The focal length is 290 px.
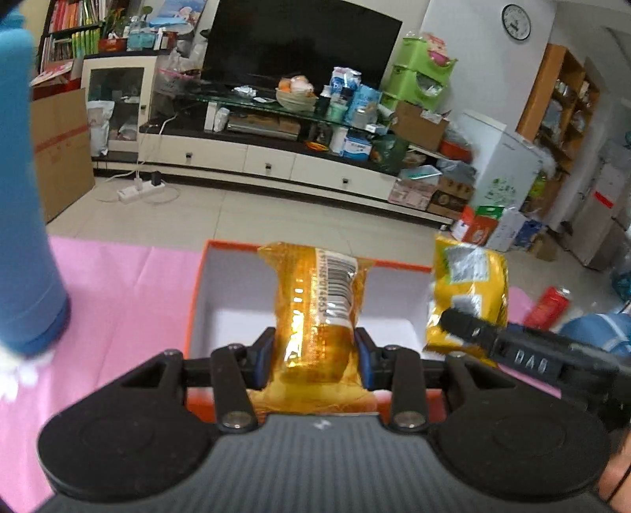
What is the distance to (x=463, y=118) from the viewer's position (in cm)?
178.3

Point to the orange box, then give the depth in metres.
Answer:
[195, 292], 0.218 metres

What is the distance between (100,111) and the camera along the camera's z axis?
1032mm

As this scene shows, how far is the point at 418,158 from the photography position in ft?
5.27

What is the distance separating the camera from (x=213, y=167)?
4.421 ft

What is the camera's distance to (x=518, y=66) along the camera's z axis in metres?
1.66

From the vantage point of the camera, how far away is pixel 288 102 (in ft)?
4.27

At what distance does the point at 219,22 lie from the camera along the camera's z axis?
3.726 ft

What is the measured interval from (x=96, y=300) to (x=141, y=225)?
932 mm

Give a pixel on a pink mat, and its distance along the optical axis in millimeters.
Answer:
(130,300), 299 millimeters

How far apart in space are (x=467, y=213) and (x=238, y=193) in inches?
55.05

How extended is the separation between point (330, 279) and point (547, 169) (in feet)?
9.71

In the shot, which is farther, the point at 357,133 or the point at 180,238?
the point at 357,133

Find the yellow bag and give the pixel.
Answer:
(469, 284)

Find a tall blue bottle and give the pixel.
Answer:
(23,197)

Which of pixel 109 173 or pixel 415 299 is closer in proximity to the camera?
pixel 415 299

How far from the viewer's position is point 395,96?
1615mm

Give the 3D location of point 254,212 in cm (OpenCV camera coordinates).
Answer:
(-33.4, -23.2, 136.0)

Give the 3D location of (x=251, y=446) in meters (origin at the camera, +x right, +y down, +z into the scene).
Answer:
(-0.015, 0.037, 0.049)

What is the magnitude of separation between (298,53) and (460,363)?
172.7 centimetres

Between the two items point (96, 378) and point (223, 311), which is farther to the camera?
point (223, 311)
